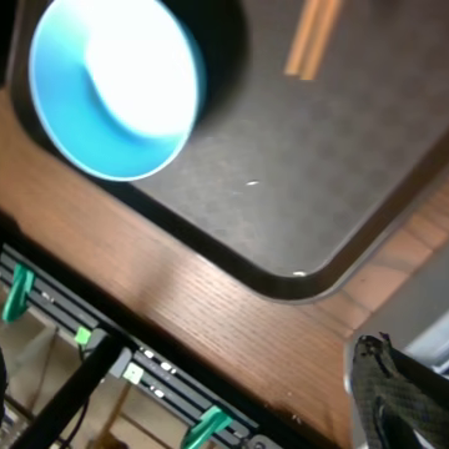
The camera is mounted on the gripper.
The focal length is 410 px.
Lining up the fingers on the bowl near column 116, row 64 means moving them 0.040 m left and 0.054 m up.
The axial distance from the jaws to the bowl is 0.239 m.
